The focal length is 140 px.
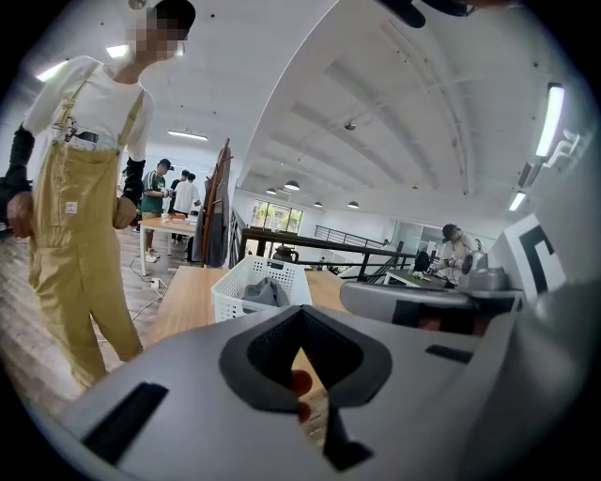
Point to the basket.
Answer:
(235, 289)

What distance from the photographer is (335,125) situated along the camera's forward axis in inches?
113.27

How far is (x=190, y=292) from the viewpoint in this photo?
51.2 cm

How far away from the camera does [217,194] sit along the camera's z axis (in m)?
1.060

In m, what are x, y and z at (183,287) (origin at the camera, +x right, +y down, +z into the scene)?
(-0.542, 0.226, 0.529)

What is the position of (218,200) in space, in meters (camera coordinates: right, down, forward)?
(-0.686, -0.316, 1.066)

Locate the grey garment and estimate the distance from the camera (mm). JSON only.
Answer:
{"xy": [265, 293], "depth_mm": 436}

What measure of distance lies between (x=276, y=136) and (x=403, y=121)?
340.7 cm

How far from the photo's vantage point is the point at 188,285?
557 mm

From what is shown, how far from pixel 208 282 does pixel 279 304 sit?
1.428 ft

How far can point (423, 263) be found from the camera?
7.535 ft

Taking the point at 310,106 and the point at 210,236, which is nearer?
the point at 210,236

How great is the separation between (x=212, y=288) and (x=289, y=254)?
623mm

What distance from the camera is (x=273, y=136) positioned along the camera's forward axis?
3.748 meters

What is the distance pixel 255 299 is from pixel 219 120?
4691 millimetres

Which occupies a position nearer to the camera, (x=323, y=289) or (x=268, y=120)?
(x=323, y=289)

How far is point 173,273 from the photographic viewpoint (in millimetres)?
1685

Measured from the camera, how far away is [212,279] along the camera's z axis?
67.4 cm

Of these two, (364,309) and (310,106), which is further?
(310,106)
